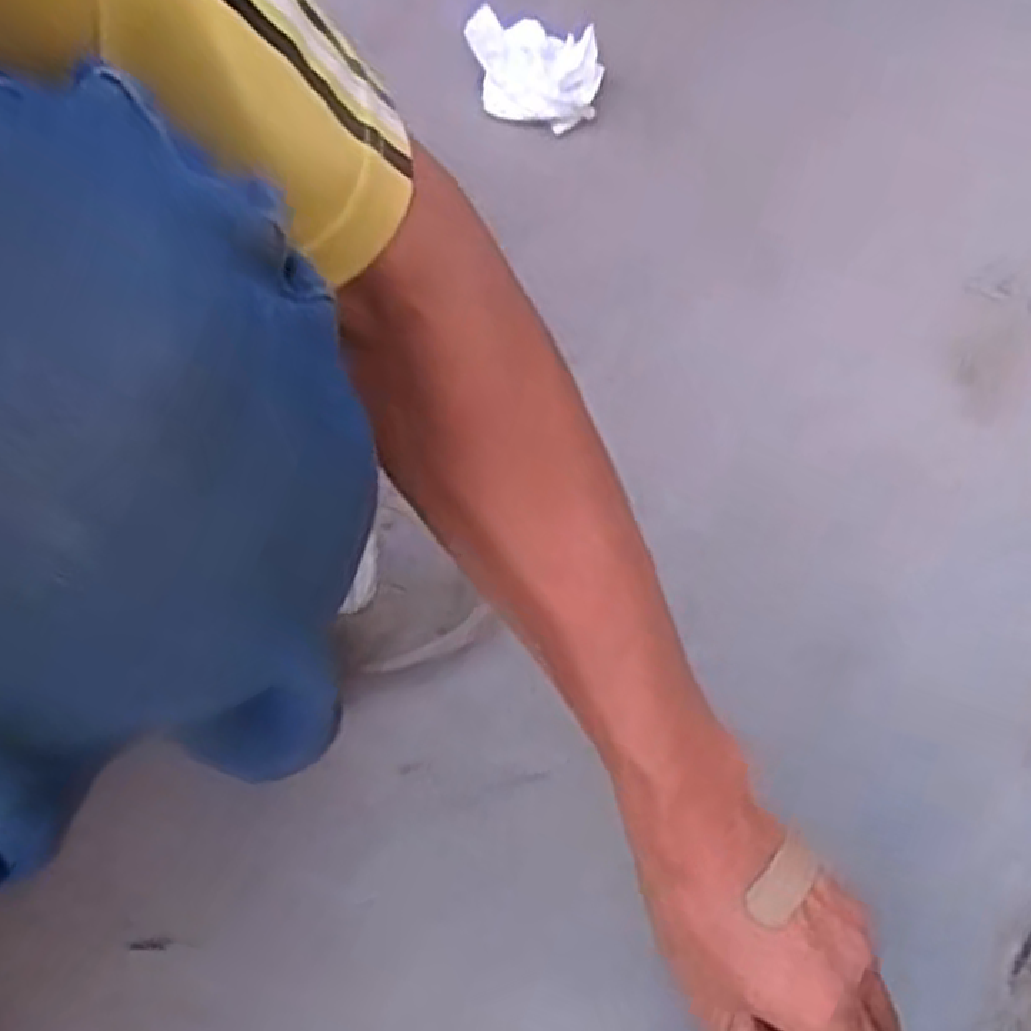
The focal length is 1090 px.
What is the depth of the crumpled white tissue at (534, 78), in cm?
75.0
